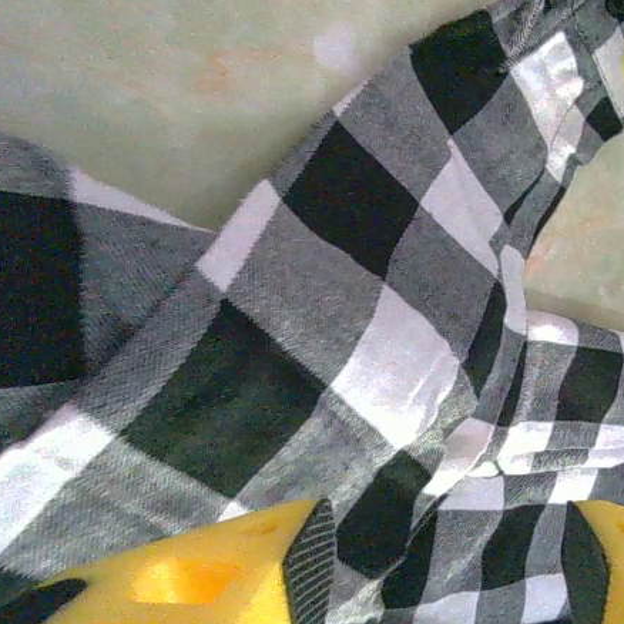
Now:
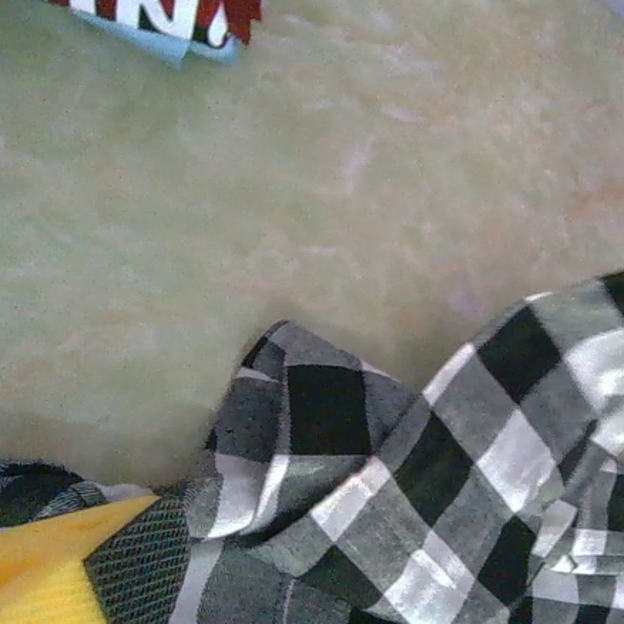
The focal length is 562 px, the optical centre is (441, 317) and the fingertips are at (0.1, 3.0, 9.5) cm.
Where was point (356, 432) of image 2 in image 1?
[50, 337]
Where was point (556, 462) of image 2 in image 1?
[461, 358]
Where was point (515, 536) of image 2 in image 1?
[396, 479]
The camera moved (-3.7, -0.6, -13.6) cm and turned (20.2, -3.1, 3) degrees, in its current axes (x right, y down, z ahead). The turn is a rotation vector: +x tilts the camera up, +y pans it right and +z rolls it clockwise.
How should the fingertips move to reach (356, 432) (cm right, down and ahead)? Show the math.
Same point in image 1: (50, 337)
Lens distortion: small
With the camera's turn undone = (50, 337) rotated by (-20.2, 3.1, -3) degrees = (70, 564)
Disparity in x = 70 − 356 = -286 px
Pixels from centre = 70 − 441 = -371 px
Depth = (focal length × move right − pixels from centre × move ahead) ÷ disparity = (562 × (-3.7) − (-371) × (-13.6)) ÷ (-286) = (-2079.4 − 5045.6) ÷ (-286) = -7125 ÷ (-286) = 24.9 cm
Right of the camera = (x − centre x) × depth ÷ focal length = (356 − 441) × 24.9 ÷ 562 = -3.8 cm
Down from the camera = (y − centre y) × depth ÷ focal length = (432 − 317) × 24.9 ÷ 562 = 5.1 cm
From the fingertips = (right, down, depth) − fingertips = (-3.8, 5.1, 24.9) − (0.1, 3.0, 9.5) = (-3.9, 2.1, 15.4) cm
Between the fingers? no
